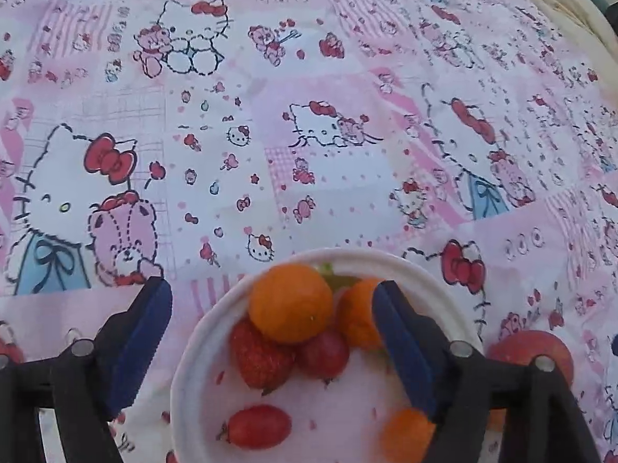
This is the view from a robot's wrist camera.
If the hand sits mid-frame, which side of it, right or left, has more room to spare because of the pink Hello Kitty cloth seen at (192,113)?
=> right
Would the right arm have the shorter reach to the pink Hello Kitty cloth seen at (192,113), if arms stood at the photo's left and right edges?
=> no
